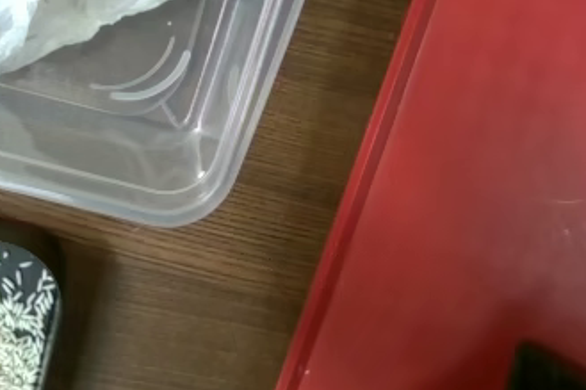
Q: Distance the end effector must still advance to draw level with the red tray located at (x=569, y=218)? Answer in cm. Number only.
A: 16.3
Q: does the gripper need to shift left to line up with the red tray located at (x=569, y=218)
Return a boolean.
A: False
